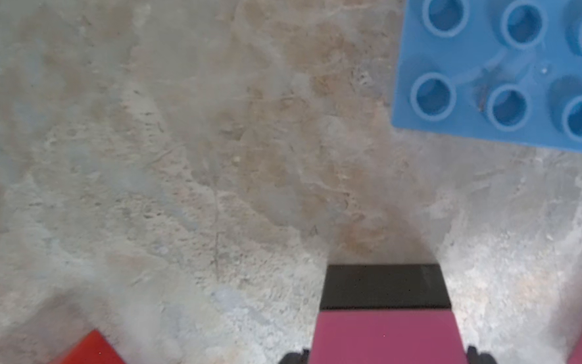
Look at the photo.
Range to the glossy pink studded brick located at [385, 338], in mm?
The glossy pink studded brick located at [385, 338] sits about 86 mm away.

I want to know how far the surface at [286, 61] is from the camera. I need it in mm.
Roughly 108 mm.

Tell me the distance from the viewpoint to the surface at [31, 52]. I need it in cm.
Its depth is about 11.9 cm.

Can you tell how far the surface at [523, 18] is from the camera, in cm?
Looks like 8.5 cm.

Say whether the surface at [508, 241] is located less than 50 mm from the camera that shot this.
no

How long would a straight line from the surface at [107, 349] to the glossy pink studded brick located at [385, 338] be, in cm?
About 8.6 cm apart.

